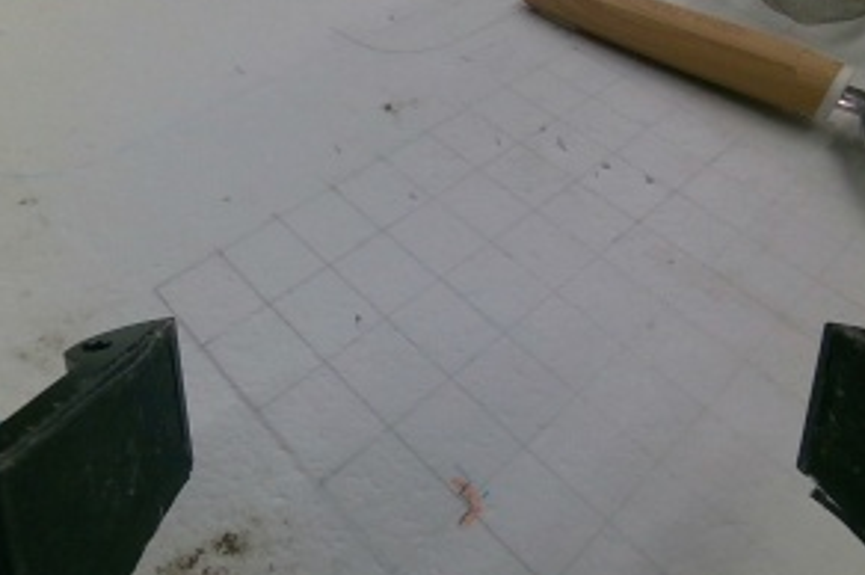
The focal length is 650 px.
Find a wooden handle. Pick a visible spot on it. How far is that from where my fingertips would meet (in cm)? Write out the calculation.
Where the fingertips would meet: pixel (484, 353), depth ~ 11.4 cm
Wooden handle: pixel (703, 45), depth ~ 22.3 cm
Ahead = object depth - fingertip depth = 22.3 - 11.4 = 10.9 cm
Right of the fingertips ~ 8.6 cm
Down from the fingertips ~ -10.0 cm
Distance = sqrt(ahead**2 + right**2 + down**2) = sqrt(10.9**2 + 8.6**2 + (-10.0)**2) = 17.1 cm
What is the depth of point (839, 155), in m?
0.213
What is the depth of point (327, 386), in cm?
15.3
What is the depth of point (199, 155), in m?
0.201
